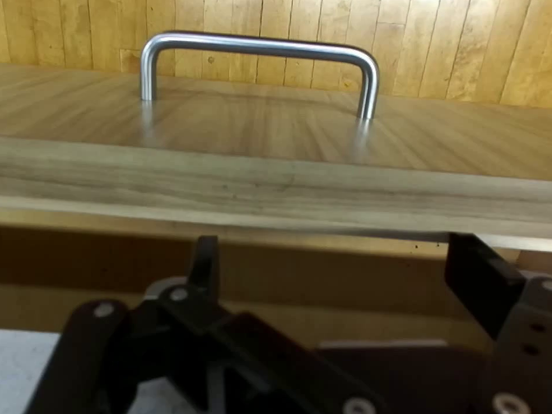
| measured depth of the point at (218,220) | 144 millimeters. |
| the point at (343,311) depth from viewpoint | 284 millimeters. |
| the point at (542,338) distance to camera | 90 millimeters. |
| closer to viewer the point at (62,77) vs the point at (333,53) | The point at (333,53). |
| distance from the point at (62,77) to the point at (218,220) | 155 millimeters. |
